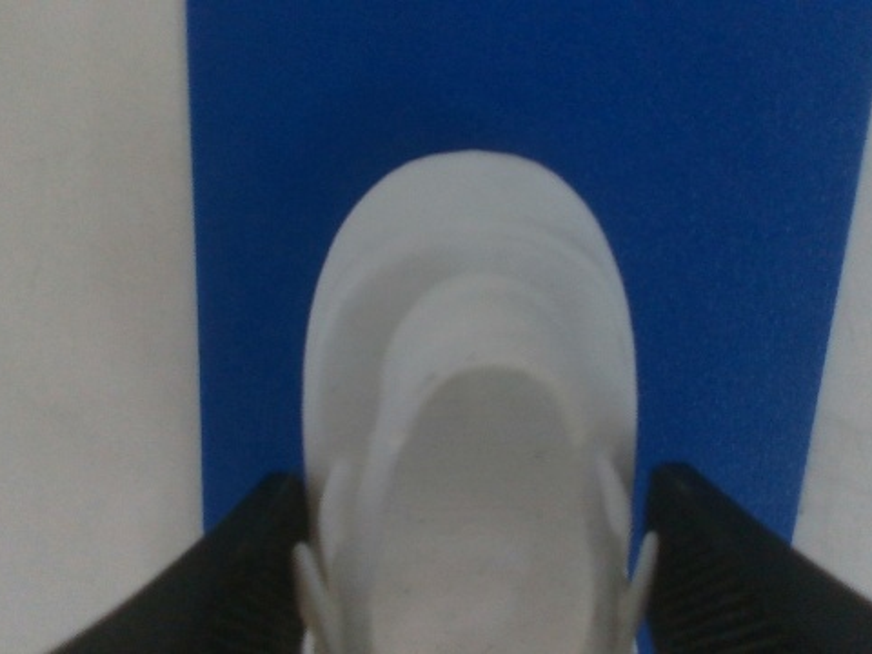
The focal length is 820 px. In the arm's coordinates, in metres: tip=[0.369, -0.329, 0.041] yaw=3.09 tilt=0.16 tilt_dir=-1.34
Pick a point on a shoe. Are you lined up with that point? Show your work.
Shoe: pixel (476, 364)
Where the gripper would land: (483, 528)
Offset right in the image ≈ 0.000 m
Offset up in the image ≈ 0.027 m
Image right, in the arm's axes = (cos(yaw), sin(yaw)) = (cos(3.09), sin(3.09)) = (-0.999, 0.052)
Image up, in the arm's axes = (-sin(yaw), cos(yaw)) = (-0.052, -0.999)
Move = offset right · image right + offset up · image up = 0.000 · (-0.999, 0.052) + 0.027 · (-0.052, -0.999) = (-0.001, -0.027) m
New position = tip + move = (0.369, -0.329) + (-0.001, -0.027) = (0.368, -0.356) m
Length of the move = √((-0.001)² + (-0.027)²) = 0.027 m
Lined up (within 0.02 m)? 0.027 ≥ 0.02, so no
